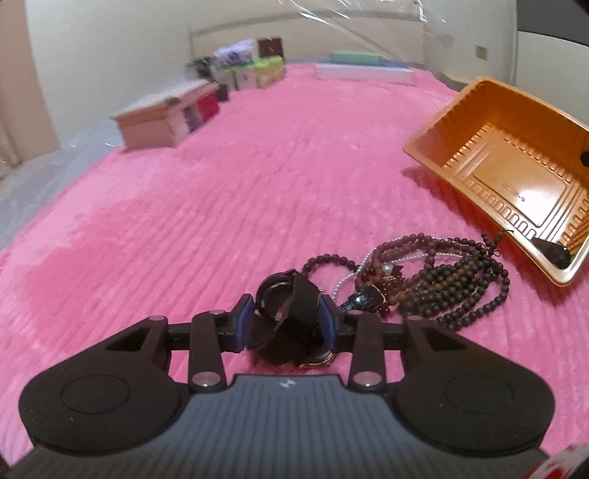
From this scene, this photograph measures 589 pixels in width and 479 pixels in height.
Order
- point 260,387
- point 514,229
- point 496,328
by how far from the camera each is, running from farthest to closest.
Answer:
1. point 514,229
2. point 496,328
3. point 260,387

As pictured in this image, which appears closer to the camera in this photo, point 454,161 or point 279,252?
point 279,252

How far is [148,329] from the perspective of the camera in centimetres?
8.3

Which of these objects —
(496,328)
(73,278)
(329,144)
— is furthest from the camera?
(329,144)

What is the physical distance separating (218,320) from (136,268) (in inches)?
8.13

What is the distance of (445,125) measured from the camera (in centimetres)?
31.5

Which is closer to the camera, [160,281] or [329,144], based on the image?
[160,281]

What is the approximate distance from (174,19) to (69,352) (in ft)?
6.521

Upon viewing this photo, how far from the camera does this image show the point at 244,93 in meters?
0.777

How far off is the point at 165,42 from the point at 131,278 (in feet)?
5.741

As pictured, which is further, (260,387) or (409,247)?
(409,247)

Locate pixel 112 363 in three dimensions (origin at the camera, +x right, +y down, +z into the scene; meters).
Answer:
(-0.048, 0.035, 0.057)

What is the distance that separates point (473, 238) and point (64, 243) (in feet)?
1.728

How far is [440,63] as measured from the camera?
1315 millimetres

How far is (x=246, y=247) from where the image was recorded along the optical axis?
10.36 inches

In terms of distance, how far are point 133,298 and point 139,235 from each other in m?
0.100

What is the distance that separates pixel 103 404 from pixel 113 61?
155.6cm

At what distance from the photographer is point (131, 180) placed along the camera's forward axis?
16.37 inches

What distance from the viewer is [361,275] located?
8.22 inches

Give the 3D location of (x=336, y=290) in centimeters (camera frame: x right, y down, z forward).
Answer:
(3.9, 4.5, 21.5)

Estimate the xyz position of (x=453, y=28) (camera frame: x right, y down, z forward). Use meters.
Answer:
(1.058, -1.316, 1.141)

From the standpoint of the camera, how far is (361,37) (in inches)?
51.90

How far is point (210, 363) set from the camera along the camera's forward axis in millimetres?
67
